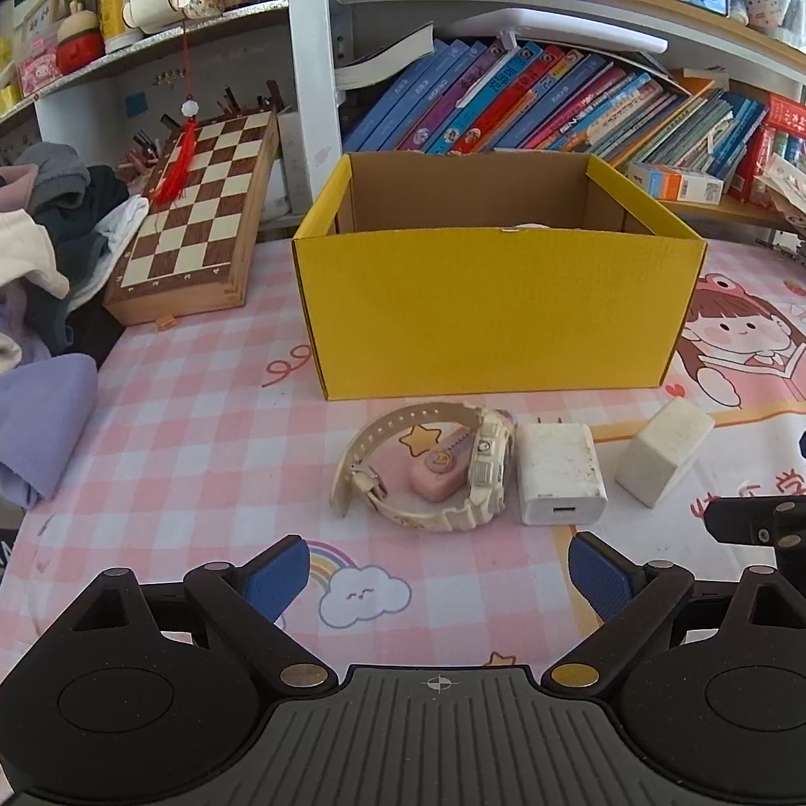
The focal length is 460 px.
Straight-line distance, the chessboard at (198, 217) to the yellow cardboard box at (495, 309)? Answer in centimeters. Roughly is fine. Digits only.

33

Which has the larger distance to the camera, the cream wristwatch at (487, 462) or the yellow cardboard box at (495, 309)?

yellow cardboard box

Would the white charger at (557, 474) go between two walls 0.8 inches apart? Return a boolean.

false

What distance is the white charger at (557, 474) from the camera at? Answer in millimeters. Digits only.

228

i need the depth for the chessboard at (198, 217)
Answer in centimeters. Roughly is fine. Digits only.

38

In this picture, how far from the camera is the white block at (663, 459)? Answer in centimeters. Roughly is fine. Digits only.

22

